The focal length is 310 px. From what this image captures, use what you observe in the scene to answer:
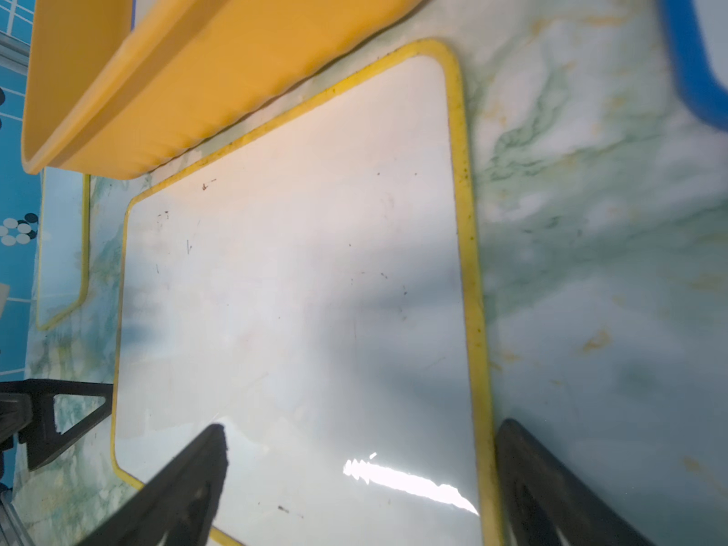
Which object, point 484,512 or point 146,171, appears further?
point 146,171

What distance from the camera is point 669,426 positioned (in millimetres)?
81

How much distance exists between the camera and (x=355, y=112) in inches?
5.44

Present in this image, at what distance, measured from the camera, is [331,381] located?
133 millimetres

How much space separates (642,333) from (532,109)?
7.0 cm

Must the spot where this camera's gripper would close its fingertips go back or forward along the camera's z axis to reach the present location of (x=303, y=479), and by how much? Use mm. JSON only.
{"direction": "forward", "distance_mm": 41}

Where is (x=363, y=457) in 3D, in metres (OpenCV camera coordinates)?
(-0.001, 0.068, 0.122)

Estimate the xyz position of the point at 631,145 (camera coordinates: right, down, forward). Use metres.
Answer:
(0.075, -0.034, 0.091)

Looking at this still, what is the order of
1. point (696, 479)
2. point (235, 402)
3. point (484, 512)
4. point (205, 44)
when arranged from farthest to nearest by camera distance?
point (235, 402) → point (205, 44) → point (484, 512) → point (696, 479)

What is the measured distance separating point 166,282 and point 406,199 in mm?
188

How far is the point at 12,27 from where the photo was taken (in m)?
0.50

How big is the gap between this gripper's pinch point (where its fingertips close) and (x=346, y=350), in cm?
3.9

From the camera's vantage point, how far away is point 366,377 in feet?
0.41

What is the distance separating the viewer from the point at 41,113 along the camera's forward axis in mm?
227

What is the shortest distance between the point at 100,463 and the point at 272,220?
0.872ft

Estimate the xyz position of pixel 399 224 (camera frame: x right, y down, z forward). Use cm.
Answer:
(1.4, -1.8, 12.3)

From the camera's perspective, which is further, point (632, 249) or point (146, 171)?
point (146, 171)

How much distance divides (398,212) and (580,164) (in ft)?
0.19

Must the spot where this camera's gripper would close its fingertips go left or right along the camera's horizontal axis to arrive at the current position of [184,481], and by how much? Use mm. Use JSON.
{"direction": "left", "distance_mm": 40}

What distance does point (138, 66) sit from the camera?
123mm

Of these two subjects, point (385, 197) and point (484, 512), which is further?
point (385, 197)

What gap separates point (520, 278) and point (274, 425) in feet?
0.41

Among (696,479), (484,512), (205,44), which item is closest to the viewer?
(696,479)

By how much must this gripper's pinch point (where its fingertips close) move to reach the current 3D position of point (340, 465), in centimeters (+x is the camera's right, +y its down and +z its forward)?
(-0.5, 2.5, 3.1)

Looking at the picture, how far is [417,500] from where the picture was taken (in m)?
0.11

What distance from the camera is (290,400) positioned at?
14.4cm

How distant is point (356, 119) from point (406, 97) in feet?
0.08
